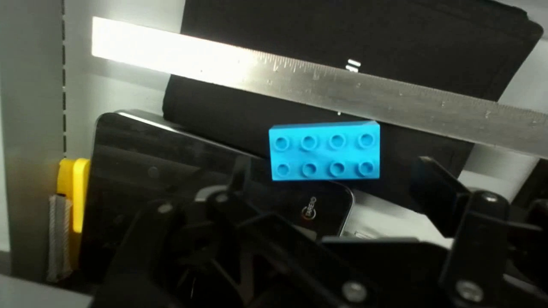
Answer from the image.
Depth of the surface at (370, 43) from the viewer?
20.0 centimeters
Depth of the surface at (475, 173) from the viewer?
24.9 centimeters
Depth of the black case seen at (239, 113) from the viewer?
23.0 centimeters
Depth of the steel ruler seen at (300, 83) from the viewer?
20.4 centimeters
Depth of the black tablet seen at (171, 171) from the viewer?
24.7 centimeters
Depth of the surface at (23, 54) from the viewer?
22.1 centimeters
